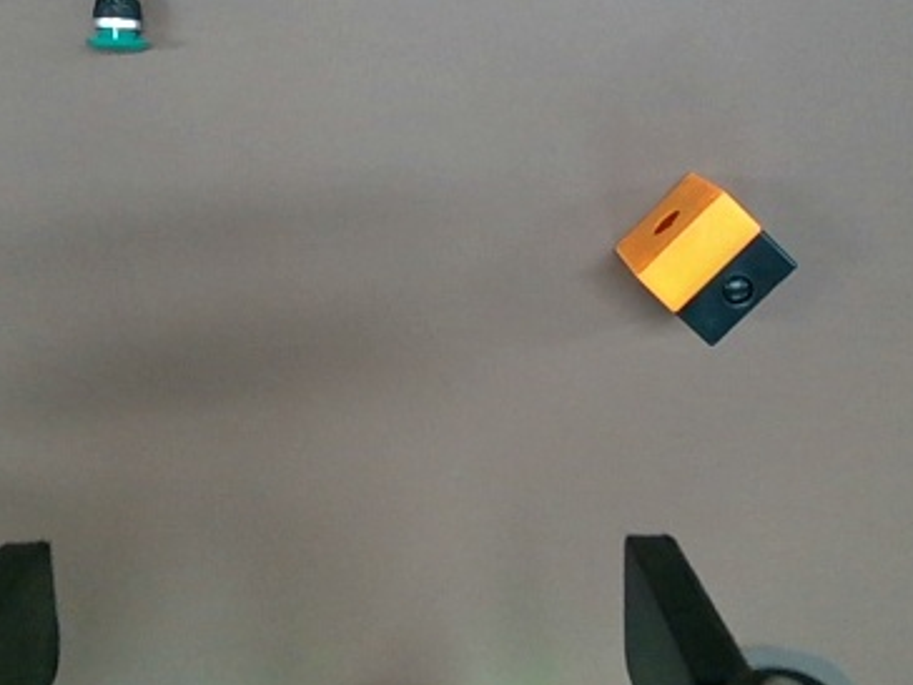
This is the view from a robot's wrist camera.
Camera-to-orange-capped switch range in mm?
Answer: 572 millimetres
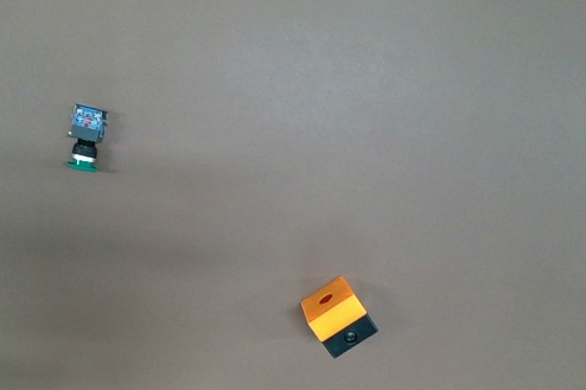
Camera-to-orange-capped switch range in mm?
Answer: 601 millimetres
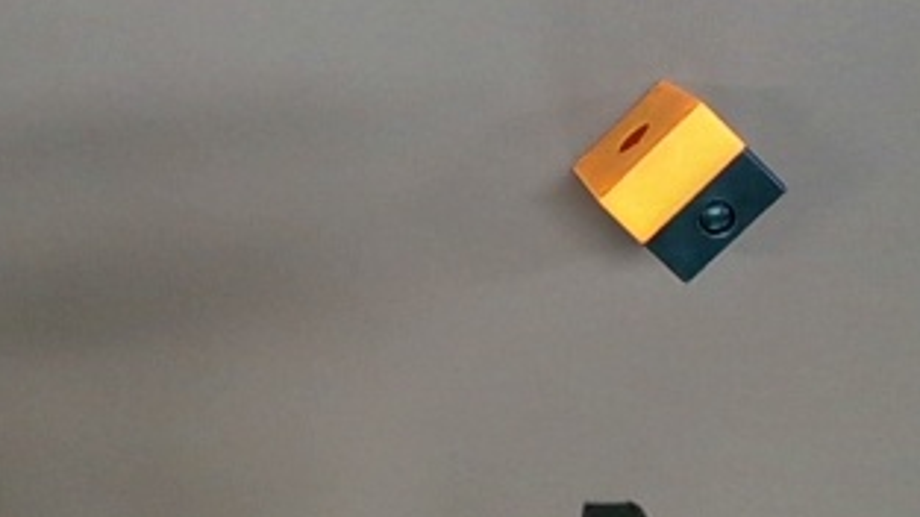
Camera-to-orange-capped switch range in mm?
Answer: 572 millimetres
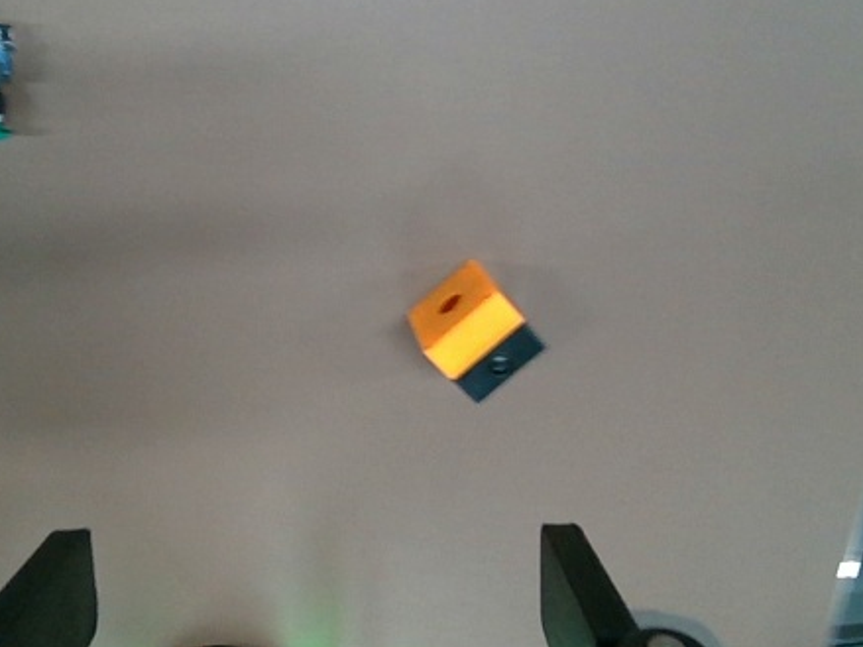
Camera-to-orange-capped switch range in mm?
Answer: 572 millimetres
